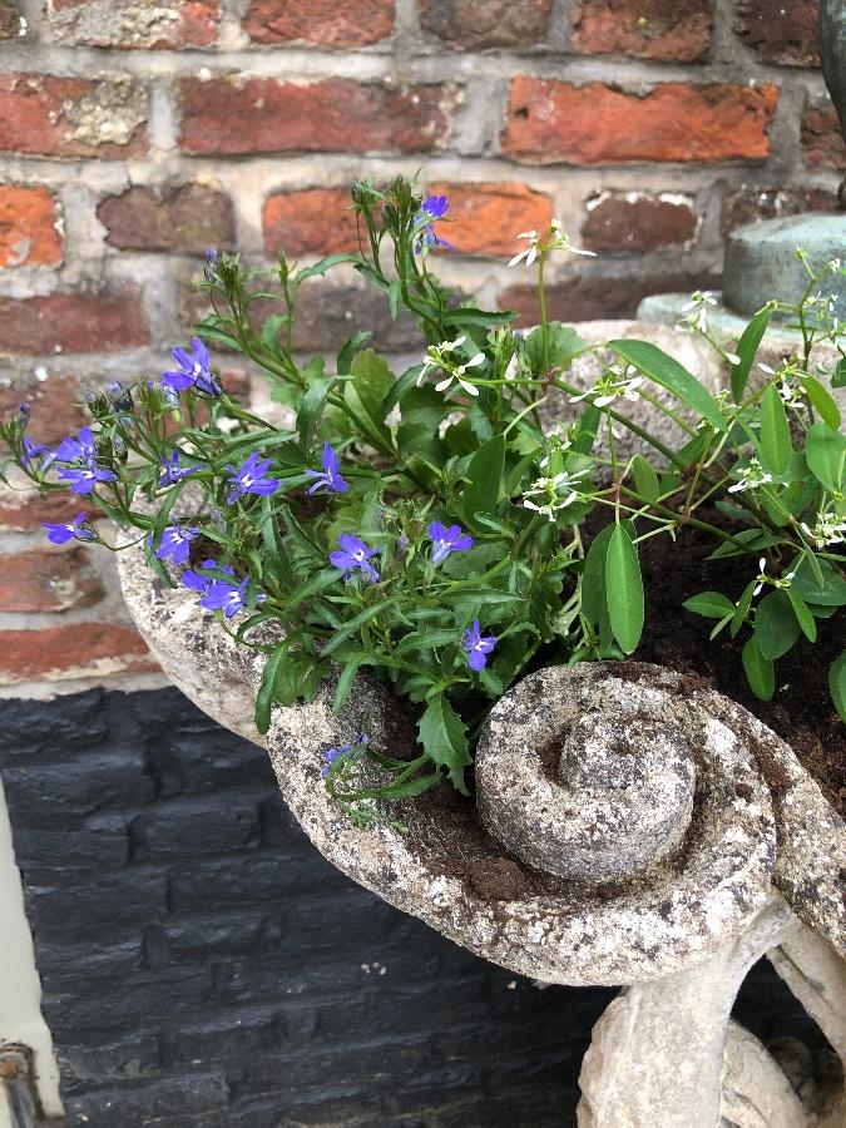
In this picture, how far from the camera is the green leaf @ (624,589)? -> 753 millimetres
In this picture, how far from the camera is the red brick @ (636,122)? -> 1150 millimetres
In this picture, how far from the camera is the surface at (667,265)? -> 1208 millimetres
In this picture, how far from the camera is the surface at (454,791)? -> 812 millimetres
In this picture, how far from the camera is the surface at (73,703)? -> 1239 millimetres
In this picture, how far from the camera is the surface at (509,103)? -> 1125 millimetres
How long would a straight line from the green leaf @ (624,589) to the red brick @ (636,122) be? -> 527 millimetres
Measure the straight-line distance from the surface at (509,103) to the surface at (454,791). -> 554 millimetres
